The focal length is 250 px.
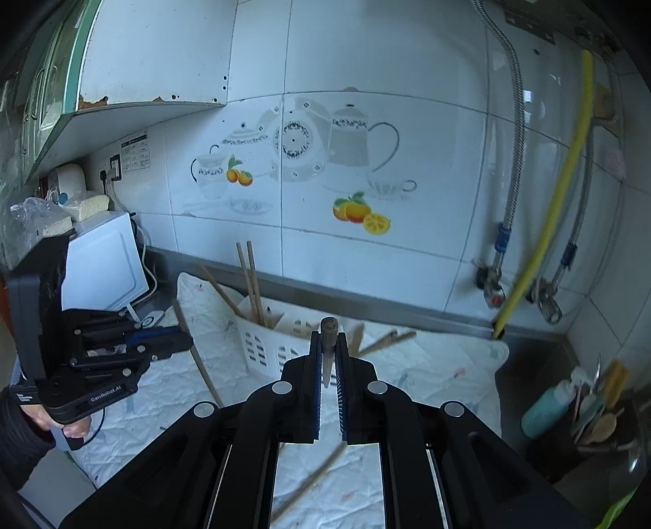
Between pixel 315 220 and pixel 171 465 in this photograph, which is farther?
pixel 315 220

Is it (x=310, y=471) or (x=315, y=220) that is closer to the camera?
(x=310, y=471)

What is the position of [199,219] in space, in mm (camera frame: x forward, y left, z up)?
(522, 294, 135)

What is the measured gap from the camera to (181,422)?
0.187ft

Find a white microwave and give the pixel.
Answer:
(104, 265)

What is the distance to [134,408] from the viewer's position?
12.08 inches

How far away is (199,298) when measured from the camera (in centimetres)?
57.7

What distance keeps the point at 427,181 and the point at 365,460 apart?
1.415 ft

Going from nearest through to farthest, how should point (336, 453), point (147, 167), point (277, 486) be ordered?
point (277, 486)
point (336, 453)
point (147, 167)

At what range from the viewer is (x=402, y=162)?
0.34 metres

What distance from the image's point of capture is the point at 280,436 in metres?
0.07

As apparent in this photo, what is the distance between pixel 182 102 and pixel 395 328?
54.6 centimetres

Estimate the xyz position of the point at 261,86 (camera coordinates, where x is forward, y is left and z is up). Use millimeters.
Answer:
(338, 113, 338)

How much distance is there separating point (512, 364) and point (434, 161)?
1.438ft

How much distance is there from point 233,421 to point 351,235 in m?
0.39

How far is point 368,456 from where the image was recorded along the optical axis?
300mm

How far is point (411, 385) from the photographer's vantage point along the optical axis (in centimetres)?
41.7

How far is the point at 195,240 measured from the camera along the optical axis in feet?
1.83
